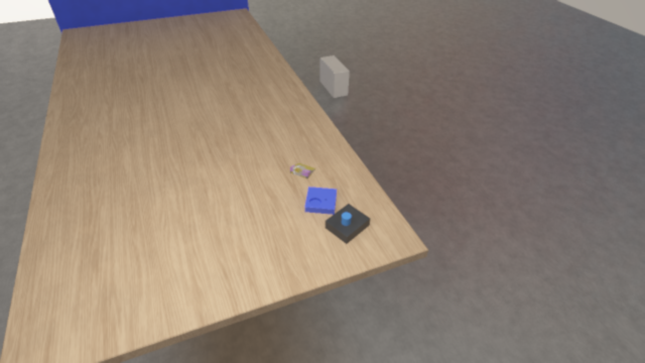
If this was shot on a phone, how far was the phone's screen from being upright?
Approximately 42°.
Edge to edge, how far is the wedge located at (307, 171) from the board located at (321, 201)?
Approximately 5.3 cm.
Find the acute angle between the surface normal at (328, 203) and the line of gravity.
Approximately 1°.
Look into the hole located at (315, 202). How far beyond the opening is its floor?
Approximately 0.7 cm.
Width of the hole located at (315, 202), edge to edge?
Approximately 3.2 cm.
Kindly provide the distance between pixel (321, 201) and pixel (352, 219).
Approximately 10.4 cm.
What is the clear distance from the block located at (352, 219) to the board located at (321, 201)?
Approximately 1.5 cm.
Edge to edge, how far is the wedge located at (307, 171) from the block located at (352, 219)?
Approximately 16.5 cm.
